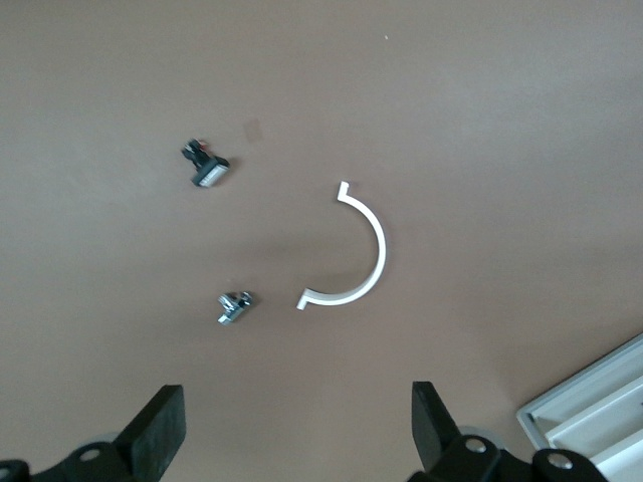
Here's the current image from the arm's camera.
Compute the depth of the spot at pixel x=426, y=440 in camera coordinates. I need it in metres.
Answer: 0.130 metres
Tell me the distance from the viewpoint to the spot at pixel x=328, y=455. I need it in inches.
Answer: 24.6 inches
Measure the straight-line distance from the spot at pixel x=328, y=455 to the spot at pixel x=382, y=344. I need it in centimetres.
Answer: 21.2 centimetres
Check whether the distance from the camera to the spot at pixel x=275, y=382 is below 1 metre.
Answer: yes
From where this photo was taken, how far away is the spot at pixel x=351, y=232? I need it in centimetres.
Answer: 55.2 centimetres
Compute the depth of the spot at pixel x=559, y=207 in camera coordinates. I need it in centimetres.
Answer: 51.4 centimetres
